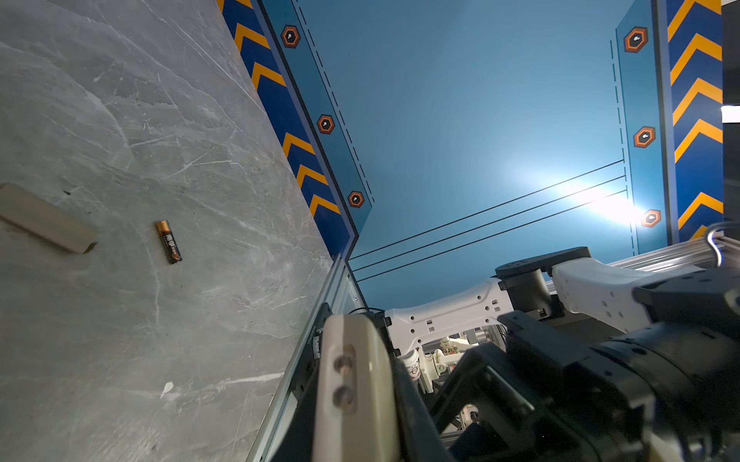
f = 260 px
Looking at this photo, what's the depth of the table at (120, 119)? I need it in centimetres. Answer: 26.7 cm
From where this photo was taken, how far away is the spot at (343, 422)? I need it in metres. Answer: 0.061 m
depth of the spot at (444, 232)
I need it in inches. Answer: 28.2 in
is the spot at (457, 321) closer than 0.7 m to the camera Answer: Yes
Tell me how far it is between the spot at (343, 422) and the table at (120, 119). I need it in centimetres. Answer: 35.1 cm
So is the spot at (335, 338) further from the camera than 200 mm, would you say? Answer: No
